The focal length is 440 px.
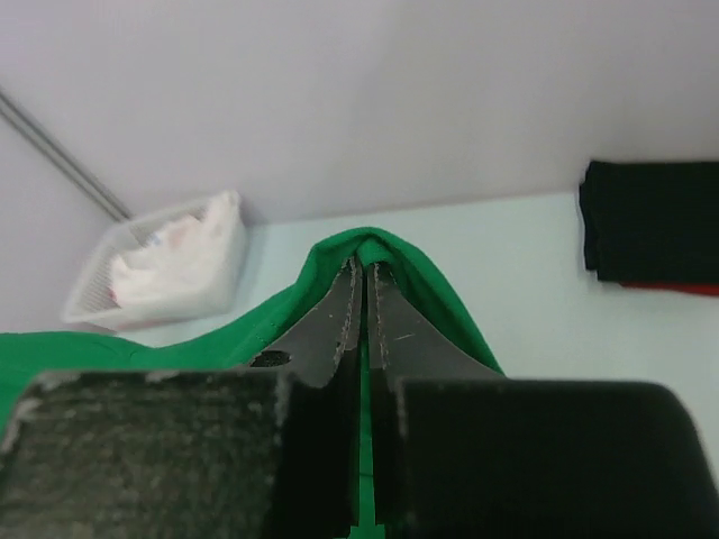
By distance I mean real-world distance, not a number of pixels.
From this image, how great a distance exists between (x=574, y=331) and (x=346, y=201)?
0.406 meters

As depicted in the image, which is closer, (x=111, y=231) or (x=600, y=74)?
(x=600, y=74)

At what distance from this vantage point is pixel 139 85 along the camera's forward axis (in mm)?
638

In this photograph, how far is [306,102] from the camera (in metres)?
0.619

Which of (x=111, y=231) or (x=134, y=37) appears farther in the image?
(x=111, y=231)

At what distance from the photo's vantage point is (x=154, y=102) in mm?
654

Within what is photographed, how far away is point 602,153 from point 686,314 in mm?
245

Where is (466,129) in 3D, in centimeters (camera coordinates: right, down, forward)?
(15.1, -20.3, 61.1)

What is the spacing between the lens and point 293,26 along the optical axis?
54.3 centimetres

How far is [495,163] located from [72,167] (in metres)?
0.728

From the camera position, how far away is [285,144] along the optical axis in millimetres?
674

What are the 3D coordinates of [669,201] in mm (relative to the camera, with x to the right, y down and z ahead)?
(424, -98, 581)

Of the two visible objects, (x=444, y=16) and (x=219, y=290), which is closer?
(x=444, y=16)

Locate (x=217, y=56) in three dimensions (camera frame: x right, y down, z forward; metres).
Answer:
(-0.196, -0.296, 0.587)

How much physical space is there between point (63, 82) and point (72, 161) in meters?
0.153

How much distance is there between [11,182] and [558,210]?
3.219ft

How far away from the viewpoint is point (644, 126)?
1.865ft

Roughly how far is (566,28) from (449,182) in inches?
9.99

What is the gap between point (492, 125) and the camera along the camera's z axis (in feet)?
1.973

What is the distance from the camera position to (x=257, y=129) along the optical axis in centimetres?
66.3

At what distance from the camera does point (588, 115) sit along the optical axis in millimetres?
570
